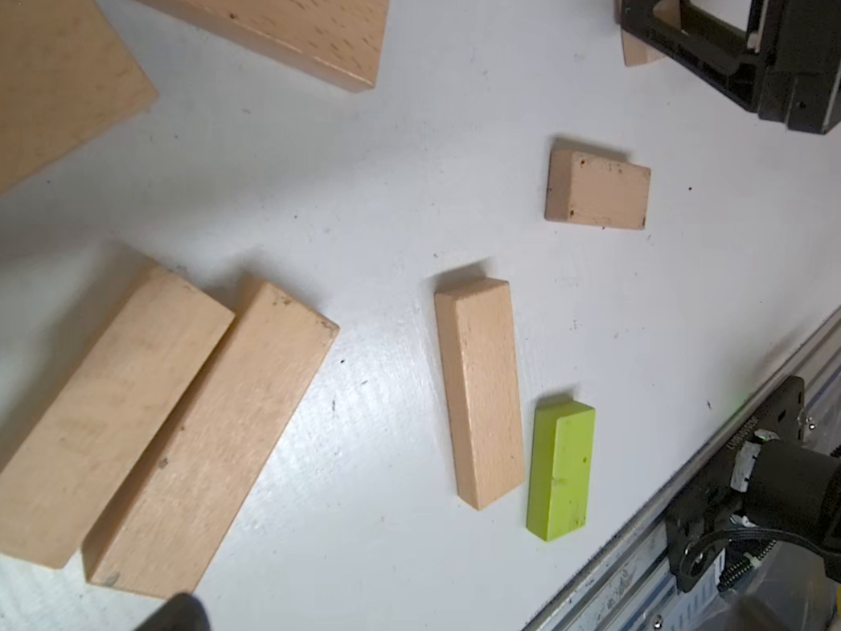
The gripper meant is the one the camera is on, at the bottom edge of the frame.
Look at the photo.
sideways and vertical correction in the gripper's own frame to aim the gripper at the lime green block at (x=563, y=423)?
You'd move 1.8 in to the right and 2.7 in down.
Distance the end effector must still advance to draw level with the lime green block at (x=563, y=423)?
Around 5.6 in to go.
